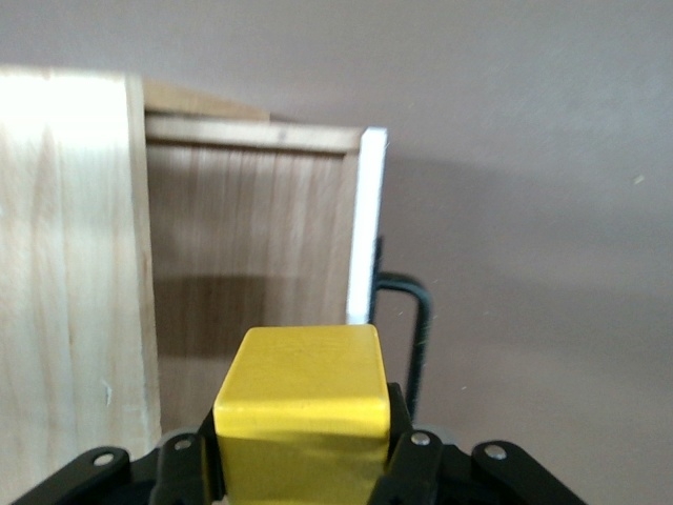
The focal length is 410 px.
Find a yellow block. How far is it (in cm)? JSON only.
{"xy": [302, 407], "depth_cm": 11.6}
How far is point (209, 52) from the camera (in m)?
0.345
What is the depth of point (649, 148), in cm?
32.4
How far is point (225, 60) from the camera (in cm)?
34.5
